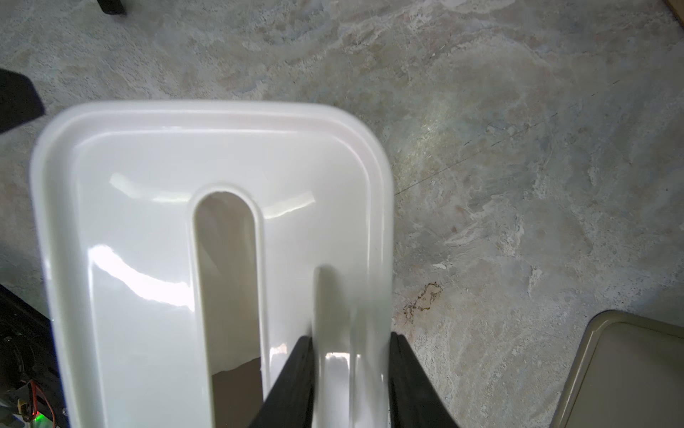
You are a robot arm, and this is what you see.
Q1. Can you tell if the spot at pixel <92, 352> is closer to the camera than the spot at pixel <627, 386>? Answer yes or no.
A1. Yes

Q2. Straight-line distance, the spot at pixel <260, 285> to the spot at pixel <526, 385> (inches)? Round it. Tell me briefly.
A2. Roughly 11 inches.

Q3. I want to know how far the spot at pixel <557, 196> is from the camera. (in inches) Round it. Answer in a sentence.
A3. The camera is 8 inches from the spot at pixel <557, 196>.

Q4. Quick one: depth of the spot at pixel <285, 284> (inches)? Round it. Tell me briefly.
A4. Depth: 4 inches.

Q5. Which is closer to the camera if you compare the spot at pixel <260, 285> and the spot at pixel <377, 98>? Answer in a sentence.
A5. The spot at pixel <260, 285> is in front.

Q6. 6 inches: is the spot at pixel <526, 385> farther than that from the camera? Answer yes or no.
A6. Yes

